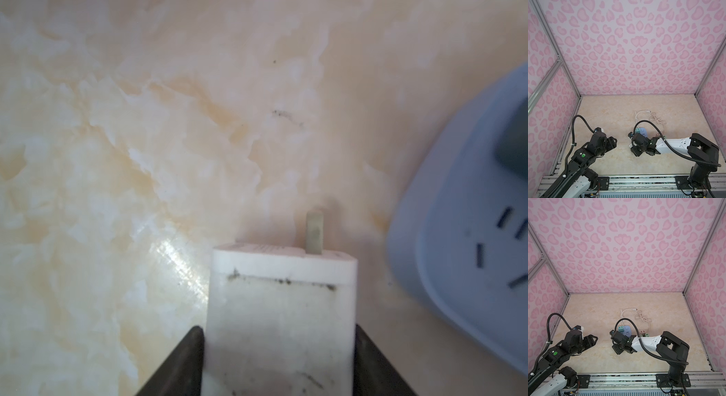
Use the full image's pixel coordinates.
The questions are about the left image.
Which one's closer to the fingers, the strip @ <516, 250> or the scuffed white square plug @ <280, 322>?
scuffed white square plug
